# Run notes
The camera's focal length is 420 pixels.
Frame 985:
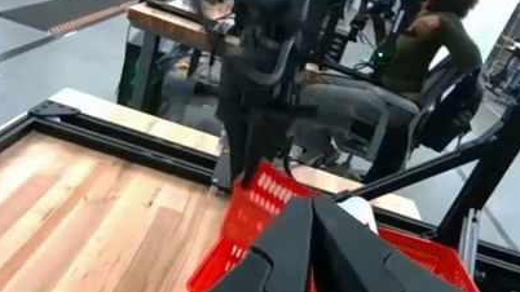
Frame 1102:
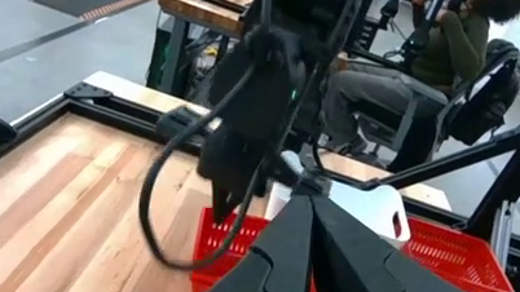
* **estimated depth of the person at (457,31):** 1625 millimeters
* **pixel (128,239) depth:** 511 millimeters
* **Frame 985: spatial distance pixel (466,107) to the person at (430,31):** 422 millimeters
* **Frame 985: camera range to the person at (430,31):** 1624 millimeters
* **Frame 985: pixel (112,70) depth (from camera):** 3092 millimeters
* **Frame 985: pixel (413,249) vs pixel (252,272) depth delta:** 581 millimeters
